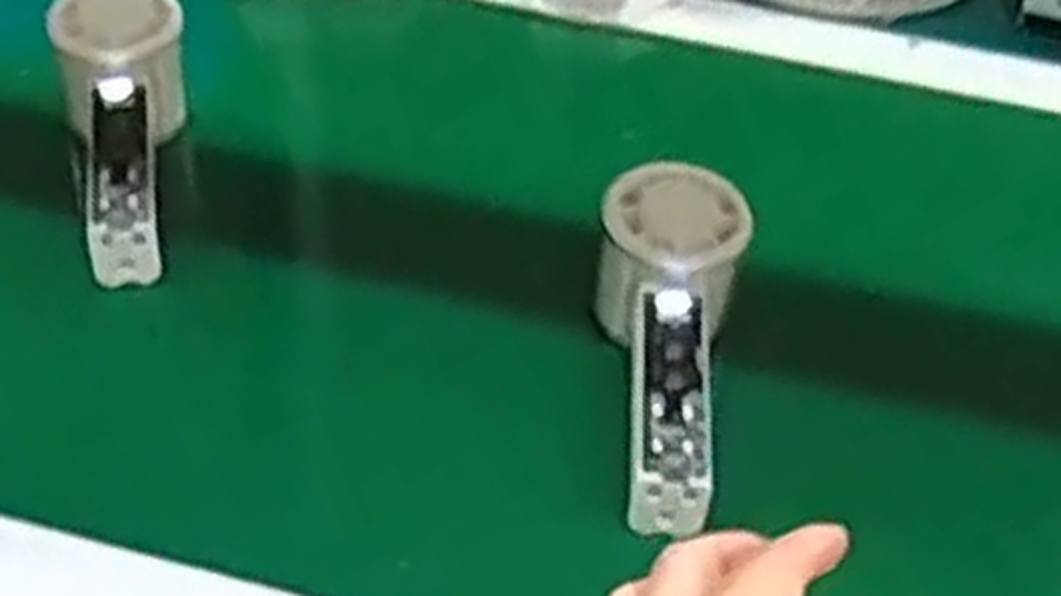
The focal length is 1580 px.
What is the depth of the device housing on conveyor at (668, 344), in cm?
59.6
